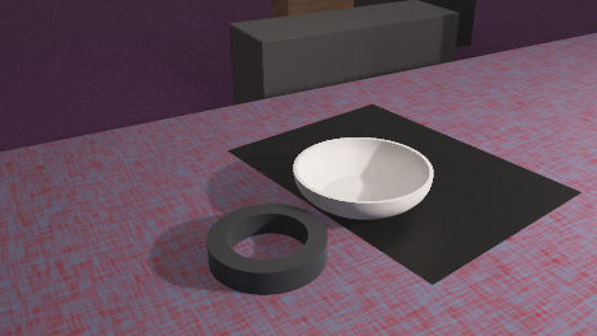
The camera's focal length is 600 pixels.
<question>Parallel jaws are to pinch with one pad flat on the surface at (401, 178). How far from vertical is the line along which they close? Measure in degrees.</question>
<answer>34°</answer>
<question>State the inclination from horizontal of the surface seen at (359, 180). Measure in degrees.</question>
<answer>3°</answer>
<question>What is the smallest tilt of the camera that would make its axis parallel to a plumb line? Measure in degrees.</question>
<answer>62°</answer>
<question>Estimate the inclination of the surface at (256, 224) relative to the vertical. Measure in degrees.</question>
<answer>0°</answer>
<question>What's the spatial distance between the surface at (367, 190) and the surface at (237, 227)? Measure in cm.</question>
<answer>16.3 cm</answer>
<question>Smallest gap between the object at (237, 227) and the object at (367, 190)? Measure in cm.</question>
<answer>1.2 cm</answer>
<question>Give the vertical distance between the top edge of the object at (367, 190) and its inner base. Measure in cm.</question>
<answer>3.6 cm</answer>
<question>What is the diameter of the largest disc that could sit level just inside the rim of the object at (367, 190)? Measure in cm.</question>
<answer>14.3 cm</answer>
